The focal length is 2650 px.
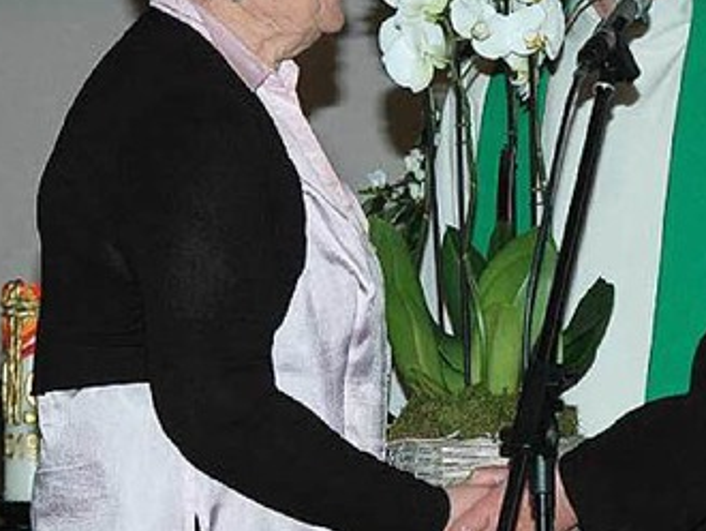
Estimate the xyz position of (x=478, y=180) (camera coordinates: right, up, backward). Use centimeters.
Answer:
(21, 14, -444)

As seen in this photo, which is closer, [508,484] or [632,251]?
[508,484]

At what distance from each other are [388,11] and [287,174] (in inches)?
172

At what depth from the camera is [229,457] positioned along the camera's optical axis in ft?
10.7

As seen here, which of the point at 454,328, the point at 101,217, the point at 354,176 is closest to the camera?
the point at 101,217

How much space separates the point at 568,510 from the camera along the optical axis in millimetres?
3676

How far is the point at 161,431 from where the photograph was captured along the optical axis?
3342 mm

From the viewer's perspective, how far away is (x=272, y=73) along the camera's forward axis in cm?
352

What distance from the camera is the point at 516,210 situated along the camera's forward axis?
13.9 ft

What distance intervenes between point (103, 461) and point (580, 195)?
69 centimetres

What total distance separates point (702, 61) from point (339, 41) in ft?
11.4

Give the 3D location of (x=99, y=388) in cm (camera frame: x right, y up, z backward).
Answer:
(-32, -16, -336)

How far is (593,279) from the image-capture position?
445 cm

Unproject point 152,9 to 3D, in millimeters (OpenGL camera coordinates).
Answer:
(-263, 336, -3481)

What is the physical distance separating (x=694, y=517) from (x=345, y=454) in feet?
1.61

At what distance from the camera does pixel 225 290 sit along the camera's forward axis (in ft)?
10.7

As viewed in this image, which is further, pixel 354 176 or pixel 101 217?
pixel 354 176

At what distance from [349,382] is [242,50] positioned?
1.50 ft

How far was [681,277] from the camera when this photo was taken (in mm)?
4477

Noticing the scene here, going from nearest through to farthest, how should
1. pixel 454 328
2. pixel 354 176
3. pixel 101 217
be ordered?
pixel 101 217 < pixel 454 328 < pixel 354 176

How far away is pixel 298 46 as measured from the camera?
354 cm

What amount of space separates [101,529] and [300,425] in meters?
0.30

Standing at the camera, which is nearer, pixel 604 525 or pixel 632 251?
pixel 604 525
